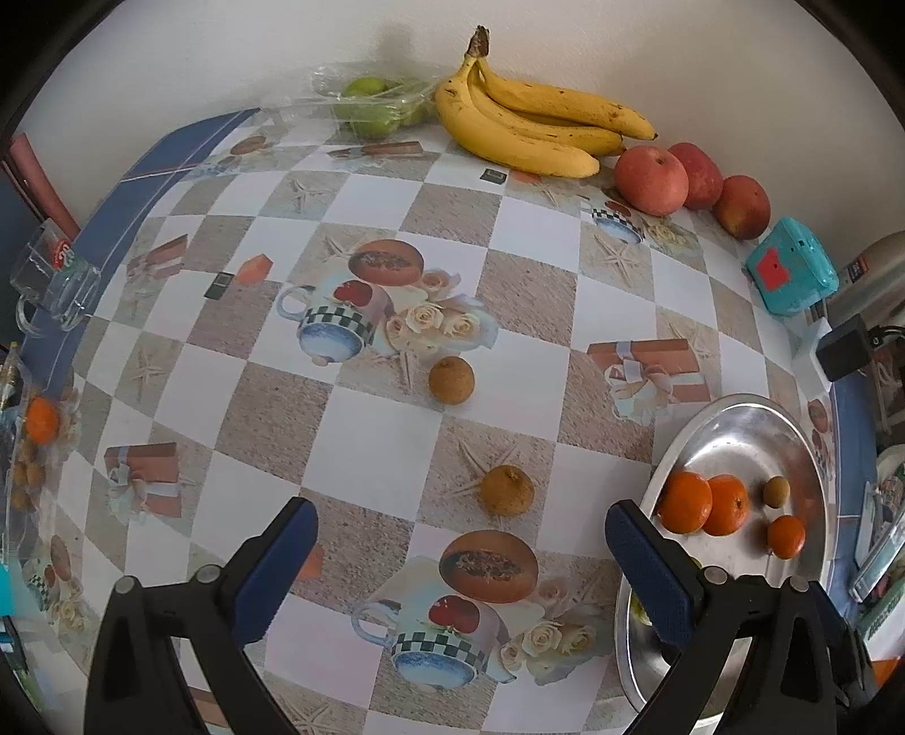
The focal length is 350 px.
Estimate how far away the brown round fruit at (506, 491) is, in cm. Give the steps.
Actual span ~ 2.7 cm
Edge pixels: (484, 510), (527, 475)
Span in pixels = sqrt((527 - 484)**2 + (510 - 475)**2) = 55 px
Depth = focal length * actual span / span in pixels = 350 * 2.7 / 55 = 17.2 cm
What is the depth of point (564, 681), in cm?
14.6
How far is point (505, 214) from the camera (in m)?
0.241
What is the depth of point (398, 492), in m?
0.178
